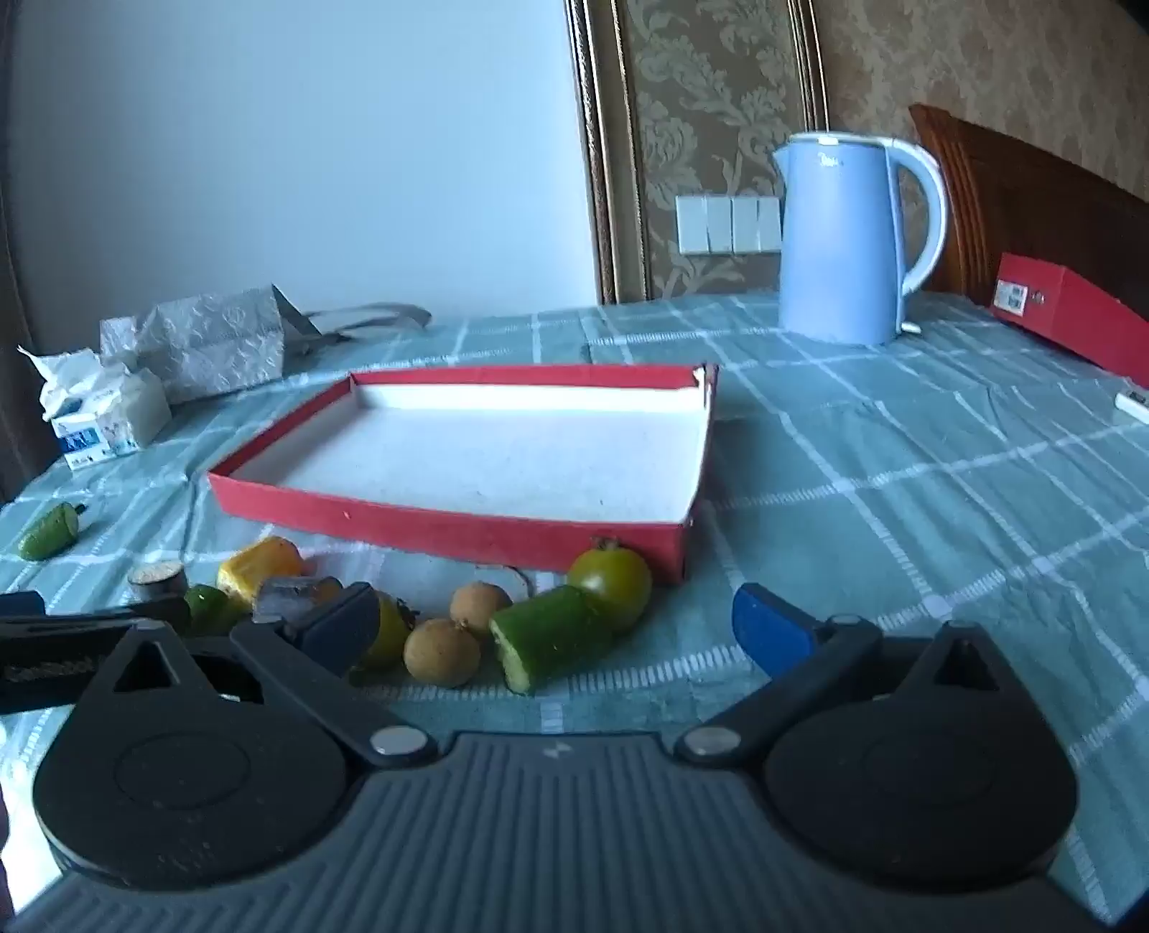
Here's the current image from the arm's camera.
1. If you pan a magnifier downward starting at the photo's top edge, which of the blue kettle or the green tomato at (612, 571) does it pass over first?
A: the green tomato
B: the blue kettle
B
2. Does `assert z(the green tomato at (612, 571)) <= z(the blue kettle)` pass, with z the distance along the camera's optical axis?
A: yes
B: no
A
3. To move the view from the green tomato at (612, 571) over to the blue kettle, should the camera pan right or left?
A: right
B: left
A
4. Which one would be too big for the other's tight-fitting case, the green tomato at (612, 571) or the blue kettle?
A: the green tomato
B: the blue kettle
B
5. Would someone be mistaken to describe the blue kettle as smaller than the green tomato at (612, 571)?
A: yes
B: no
A
6. If the image were mistakenly rotated a full 360 degrees, which side of centre would the blue kettle land on, left or right?
A: left
B: right
B
